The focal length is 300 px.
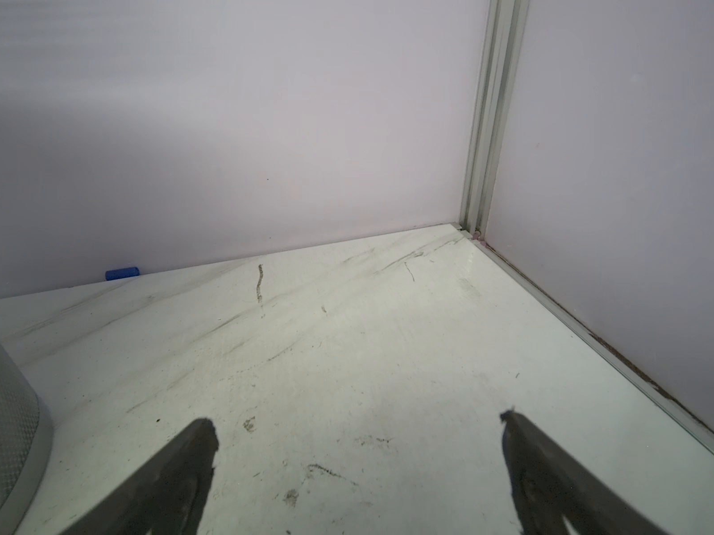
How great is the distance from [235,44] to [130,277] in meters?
0.281

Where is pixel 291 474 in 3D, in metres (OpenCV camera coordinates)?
(-0.041, 0.120, 0.189)

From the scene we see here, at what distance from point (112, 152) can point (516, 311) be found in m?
0.458

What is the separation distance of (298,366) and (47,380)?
0.209 m

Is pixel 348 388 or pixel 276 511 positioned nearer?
pixel 276 511

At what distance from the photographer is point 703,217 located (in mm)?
230

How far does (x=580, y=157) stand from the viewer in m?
0.312

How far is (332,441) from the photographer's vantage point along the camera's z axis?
0.204 metres

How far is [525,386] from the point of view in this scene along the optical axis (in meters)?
0.232

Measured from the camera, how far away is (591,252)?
0.319 metres

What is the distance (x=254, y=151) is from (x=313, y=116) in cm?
8.4

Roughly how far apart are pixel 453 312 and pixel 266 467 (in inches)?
7.91

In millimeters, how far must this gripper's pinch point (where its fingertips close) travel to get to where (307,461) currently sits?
123

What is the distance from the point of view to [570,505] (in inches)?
2.59

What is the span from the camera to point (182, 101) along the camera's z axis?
1.055ft

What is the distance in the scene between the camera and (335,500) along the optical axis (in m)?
0.177

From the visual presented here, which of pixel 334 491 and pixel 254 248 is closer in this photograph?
pixel 334 491

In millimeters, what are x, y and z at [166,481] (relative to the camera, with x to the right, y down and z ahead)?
(-46, 49, 74)

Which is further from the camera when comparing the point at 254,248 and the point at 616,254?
the point at 254,248

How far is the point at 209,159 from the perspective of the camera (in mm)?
357

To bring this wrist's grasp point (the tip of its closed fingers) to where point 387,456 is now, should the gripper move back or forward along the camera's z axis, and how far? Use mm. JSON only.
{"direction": "forward", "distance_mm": 100}

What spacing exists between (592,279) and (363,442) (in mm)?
294

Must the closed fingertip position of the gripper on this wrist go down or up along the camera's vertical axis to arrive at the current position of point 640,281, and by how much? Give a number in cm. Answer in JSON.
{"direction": "up", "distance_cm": 3.6}

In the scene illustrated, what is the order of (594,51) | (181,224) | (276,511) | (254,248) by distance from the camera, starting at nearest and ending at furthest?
(276,511), (594,51), (181,224), (254,248)

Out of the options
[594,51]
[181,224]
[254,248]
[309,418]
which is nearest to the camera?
[309,418]

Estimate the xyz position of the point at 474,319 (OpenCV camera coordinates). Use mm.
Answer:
(112, 46, 290)

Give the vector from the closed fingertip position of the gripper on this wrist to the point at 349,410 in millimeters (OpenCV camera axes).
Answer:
(-4, 49, 125)
